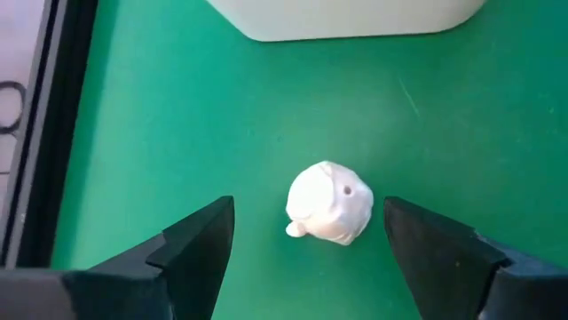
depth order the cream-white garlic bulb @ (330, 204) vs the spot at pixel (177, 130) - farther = the spot at pixel (177, 130)
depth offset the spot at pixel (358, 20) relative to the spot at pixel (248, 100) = -3.0 cm
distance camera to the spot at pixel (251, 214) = 14.5 cm
